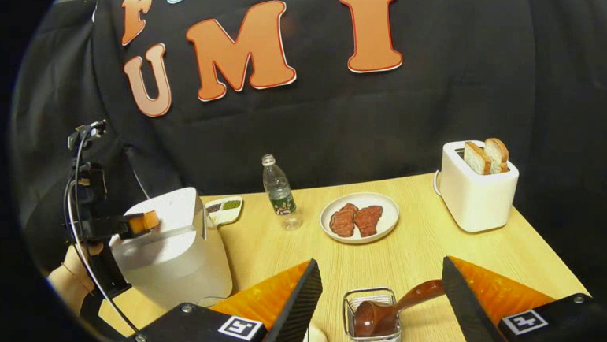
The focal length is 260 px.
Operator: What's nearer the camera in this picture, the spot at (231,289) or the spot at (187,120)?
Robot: The spot at (231,289)
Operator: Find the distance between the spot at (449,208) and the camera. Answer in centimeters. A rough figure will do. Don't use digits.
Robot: Fifty centimetres
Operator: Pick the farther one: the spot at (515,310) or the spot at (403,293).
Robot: The spot at (403,293)
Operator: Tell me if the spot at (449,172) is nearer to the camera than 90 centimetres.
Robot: Yes
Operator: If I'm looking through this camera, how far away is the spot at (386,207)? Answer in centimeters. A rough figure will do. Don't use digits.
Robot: Sixty-one centimetres
